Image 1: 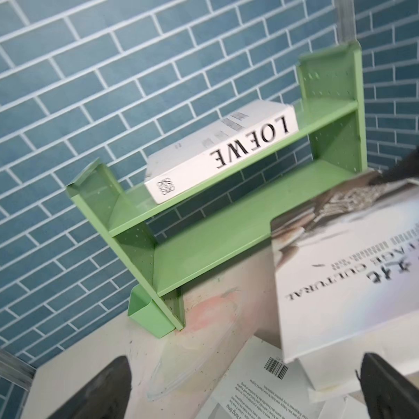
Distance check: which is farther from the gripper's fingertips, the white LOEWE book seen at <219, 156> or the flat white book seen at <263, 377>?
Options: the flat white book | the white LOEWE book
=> the white LOEWE book
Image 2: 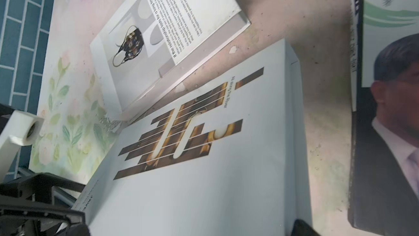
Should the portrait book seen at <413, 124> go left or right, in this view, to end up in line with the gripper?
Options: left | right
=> left
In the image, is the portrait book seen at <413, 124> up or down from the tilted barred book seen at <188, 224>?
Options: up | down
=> up
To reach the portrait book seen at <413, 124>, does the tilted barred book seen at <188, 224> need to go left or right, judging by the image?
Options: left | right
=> right
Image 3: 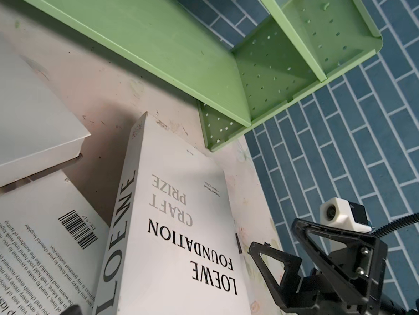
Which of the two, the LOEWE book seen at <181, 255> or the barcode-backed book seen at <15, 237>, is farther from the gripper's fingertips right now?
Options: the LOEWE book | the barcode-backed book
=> the barcode-backed book
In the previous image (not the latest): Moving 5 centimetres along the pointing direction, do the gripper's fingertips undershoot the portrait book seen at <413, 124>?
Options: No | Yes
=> Yes
